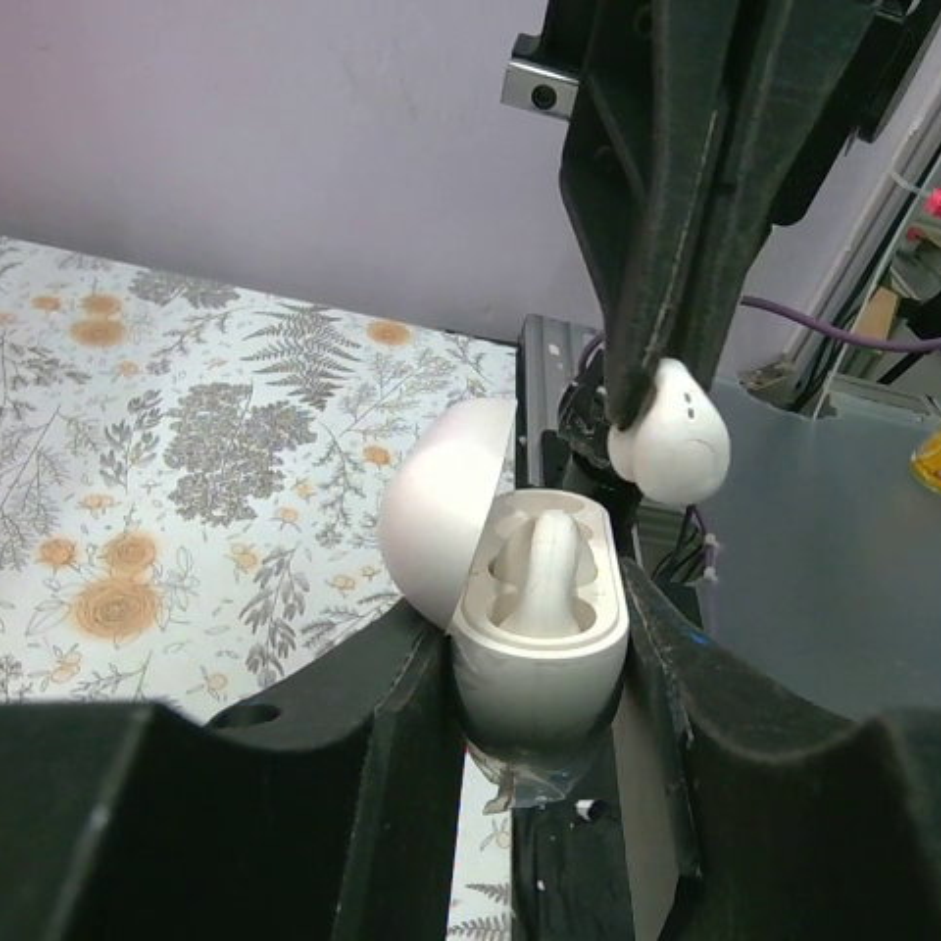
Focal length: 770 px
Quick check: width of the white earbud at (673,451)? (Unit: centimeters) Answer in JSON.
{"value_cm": 1.6}
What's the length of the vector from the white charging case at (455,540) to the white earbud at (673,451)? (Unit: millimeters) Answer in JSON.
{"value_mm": 44}
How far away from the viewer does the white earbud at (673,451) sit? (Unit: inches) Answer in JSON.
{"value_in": 4.8}
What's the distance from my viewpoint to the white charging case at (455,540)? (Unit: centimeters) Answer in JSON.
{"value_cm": 9.4}
